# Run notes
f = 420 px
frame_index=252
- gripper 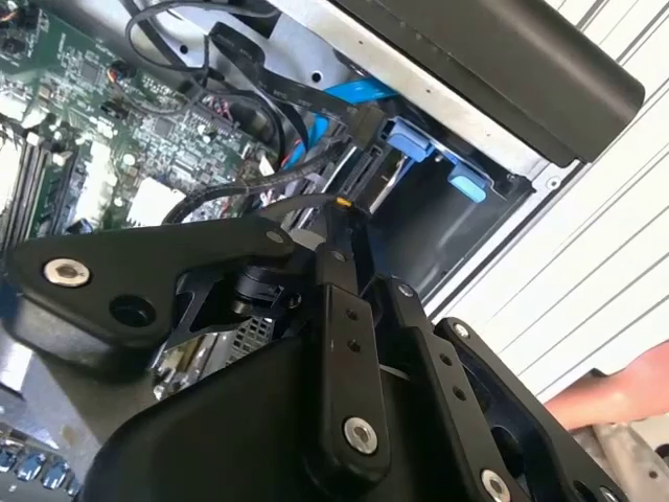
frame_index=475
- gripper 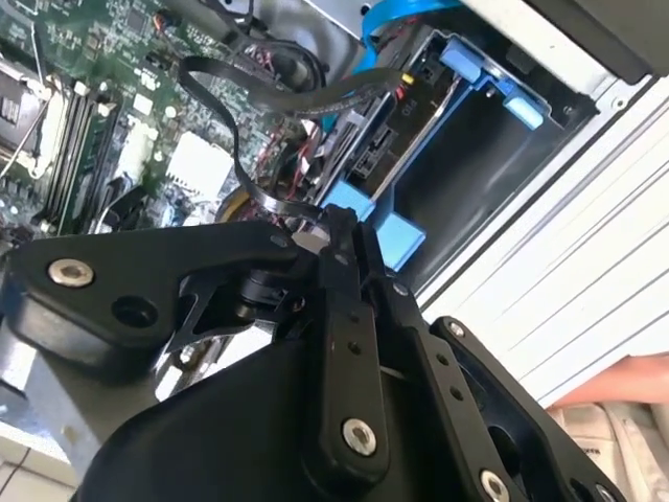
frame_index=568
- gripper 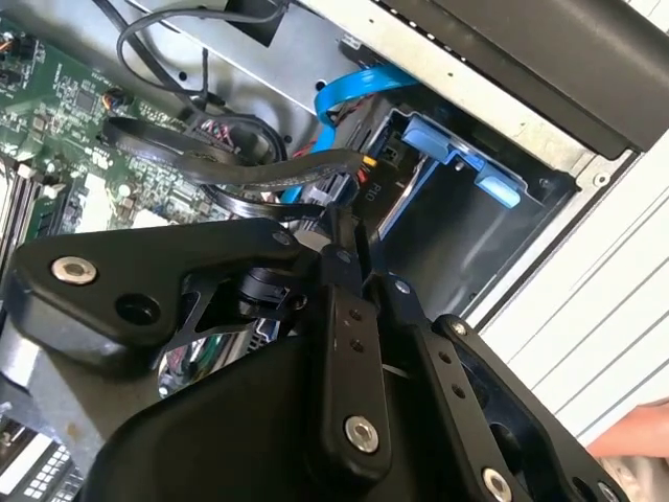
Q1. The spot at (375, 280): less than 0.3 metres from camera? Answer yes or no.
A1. yes

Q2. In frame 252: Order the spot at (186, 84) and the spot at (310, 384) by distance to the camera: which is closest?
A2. the spot at (310, 384)

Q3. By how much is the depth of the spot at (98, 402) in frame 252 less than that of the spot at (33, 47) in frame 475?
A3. 0.25 metres

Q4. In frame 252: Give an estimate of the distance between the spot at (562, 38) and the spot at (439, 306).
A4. 0.12 metres

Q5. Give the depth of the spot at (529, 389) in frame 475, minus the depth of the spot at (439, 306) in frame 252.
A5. 0.25 metres

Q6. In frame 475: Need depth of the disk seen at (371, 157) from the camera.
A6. 0.19 metres

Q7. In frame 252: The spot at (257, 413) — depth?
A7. 0.07 metres

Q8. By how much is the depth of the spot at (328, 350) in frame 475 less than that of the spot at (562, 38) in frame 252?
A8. 0.06 metres

